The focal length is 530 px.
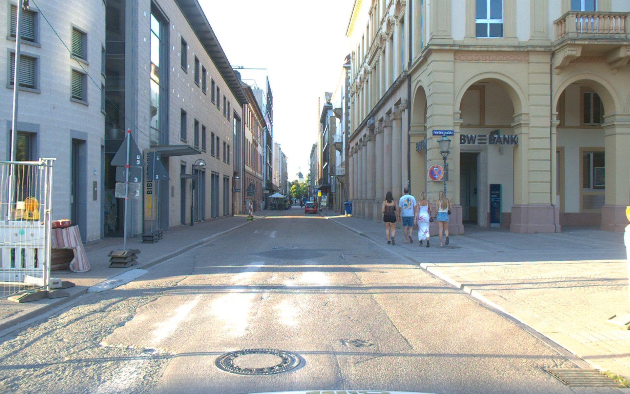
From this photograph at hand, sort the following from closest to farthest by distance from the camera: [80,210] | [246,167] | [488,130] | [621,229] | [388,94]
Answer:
[80,210]
[621,229]
[488,130]
[388,94]
[246,167]

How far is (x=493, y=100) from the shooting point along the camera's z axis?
2521 cm

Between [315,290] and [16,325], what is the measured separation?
4.26 m

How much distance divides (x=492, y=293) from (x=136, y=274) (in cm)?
706

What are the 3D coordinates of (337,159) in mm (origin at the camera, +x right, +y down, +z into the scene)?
(2343, -4316, 69849)

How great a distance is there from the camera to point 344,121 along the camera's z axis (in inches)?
2433

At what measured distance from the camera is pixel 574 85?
25.4m

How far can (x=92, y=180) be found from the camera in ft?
55.1

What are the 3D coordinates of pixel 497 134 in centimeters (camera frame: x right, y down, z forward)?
(814, -260, 2429)

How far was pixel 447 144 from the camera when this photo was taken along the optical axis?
2028cm

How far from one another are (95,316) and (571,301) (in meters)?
6.56

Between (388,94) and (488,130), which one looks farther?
(388,94)

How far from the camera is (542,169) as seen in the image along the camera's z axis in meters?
21.0

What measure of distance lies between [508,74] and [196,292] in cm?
1696

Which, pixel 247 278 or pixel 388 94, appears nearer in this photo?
pixel 247 278

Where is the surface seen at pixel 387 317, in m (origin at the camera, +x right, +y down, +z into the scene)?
(0.85, 1.50, 6.73)

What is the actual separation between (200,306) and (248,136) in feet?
190

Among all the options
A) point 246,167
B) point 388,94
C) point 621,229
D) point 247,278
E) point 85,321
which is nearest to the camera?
point 85,321

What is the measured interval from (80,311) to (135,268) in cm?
439

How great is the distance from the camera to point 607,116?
21.9 meters

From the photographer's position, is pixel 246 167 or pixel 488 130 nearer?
pixel 488 130

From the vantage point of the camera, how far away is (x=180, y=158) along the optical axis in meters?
27.5

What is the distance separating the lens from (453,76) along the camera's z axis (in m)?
20.9
